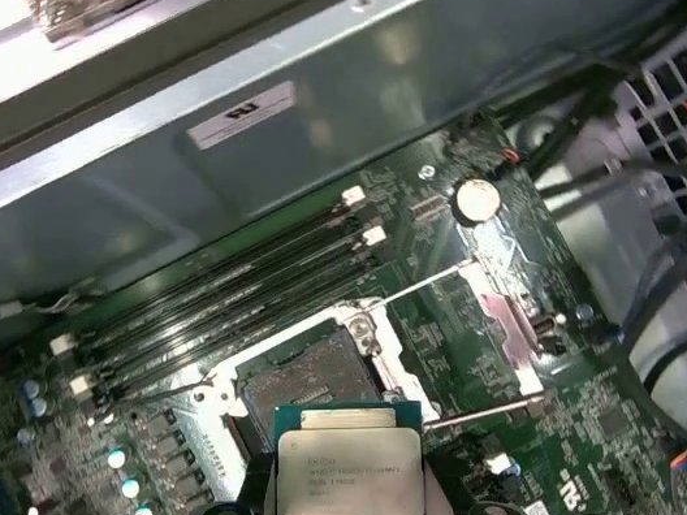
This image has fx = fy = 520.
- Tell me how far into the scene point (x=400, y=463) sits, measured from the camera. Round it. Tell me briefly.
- Approximately 15 cm.
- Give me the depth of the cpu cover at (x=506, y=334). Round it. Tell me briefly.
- Approximately 25 cm.
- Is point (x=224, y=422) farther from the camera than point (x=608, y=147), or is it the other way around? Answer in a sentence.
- My answer is point (x=608, y=147).
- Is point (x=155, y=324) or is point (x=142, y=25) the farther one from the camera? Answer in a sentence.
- Point (x=142, y=25) is further away.
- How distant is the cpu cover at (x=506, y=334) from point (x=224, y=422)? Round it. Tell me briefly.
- 14 cm or so.
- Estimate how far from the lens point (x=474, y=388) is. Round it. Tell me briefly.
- Somewhere near 24 cm.
